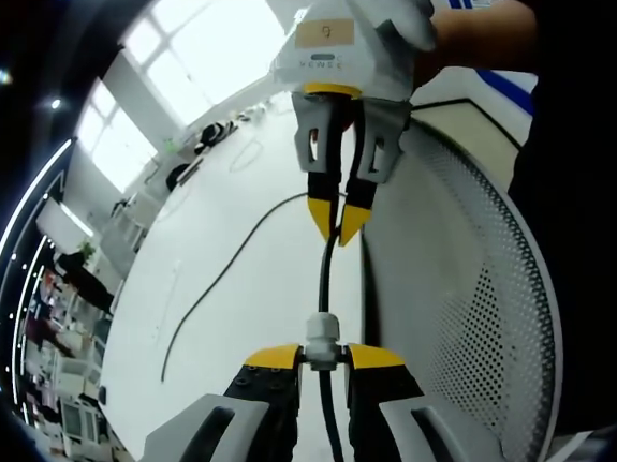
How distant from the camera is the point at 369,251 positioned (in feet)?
1.215

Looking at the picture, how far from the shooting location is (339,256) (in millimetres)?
394

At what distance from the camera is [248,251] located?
52.0cm

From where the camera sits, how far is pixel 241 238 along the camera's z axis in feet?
1.850

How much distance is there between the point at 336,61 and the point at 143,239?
3.560m

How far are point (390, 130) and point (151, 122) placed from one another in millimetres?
3347

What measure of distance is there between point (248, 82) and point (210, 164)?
142.7 centimetres

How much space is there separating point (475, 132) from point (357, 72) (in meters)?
2.061

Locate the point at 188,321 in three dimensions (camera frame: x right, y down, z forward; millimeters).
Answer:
(-304, 219, 477)

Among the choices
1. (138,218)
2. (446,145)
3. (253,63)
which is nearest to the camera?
(446,145)

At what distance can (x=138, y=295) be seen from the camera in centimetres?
71.2

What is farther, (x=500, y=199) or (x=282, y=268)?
(x=282, y=268)

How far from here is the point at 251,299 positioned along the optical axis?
42.6 cm

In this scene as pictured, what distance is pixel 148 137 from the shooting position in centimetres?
243.4

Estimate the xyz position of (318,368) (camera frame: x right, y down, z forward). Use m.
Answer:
(0.004, 0.070, 0.100)

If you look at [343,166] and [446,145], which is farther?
[343,166]

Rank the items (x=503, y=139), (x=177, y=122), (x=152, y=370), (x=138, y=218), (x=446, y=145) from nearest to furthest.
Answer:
1. (x=446, y=145)
2. (x=152, y=370)
3. (x=503, y=139)
4. (x=177, y=122)
5. (x=138, y=218)

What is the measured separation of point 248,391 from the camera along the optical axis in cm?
6.4

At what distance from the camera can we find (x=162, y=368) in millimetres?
421

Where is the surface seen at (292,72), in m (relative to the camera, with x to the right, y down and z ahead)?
(-0.008, -0.066, 0.078)

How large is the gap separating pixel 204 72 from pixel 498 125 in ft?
9.687

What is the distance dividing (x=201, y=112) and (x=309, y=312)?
2751mm

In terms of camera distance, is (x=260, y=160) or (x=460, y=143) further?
(x=460, y=143)
